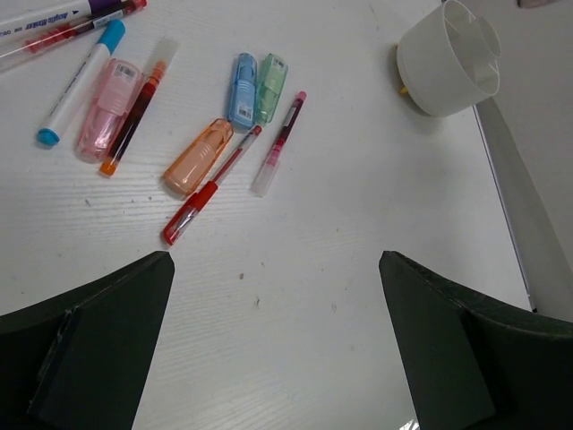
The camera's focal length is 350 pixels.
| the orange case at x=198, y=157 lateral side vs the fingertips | Left |
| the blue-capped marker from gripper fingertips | 21 cm |
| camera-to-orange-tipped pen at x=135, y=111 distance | 27 cm |
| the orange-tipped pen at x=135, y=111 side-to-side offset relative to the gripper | 11 cm to the left |
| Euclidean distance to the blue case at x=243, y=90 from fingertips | 24 cm |
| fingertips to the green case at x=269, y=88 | 26 cm |
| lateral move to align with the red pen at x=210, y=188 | 6 cm to the left |
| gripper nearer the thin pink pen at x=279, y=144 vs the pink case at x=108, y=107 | The pink case |
